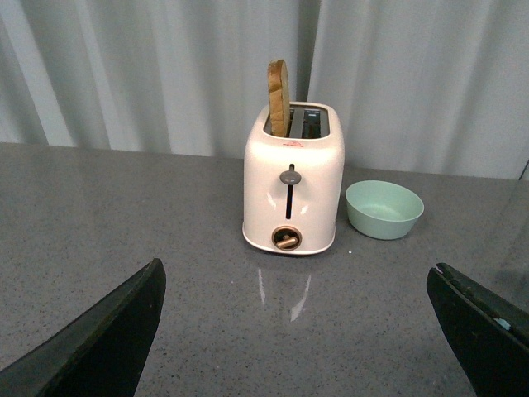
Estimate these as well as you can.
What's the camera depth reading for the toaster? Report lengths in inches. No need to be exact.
15 in.

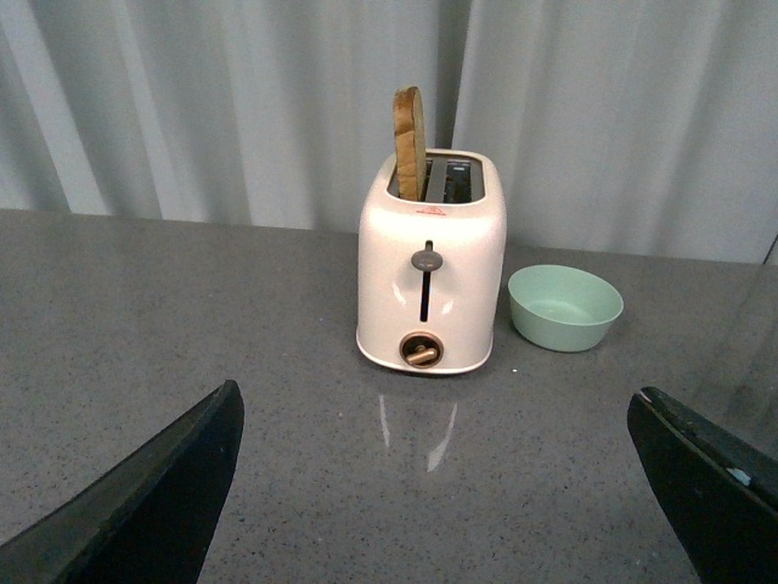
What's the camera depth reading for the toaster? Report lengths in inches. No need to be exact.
15 in.

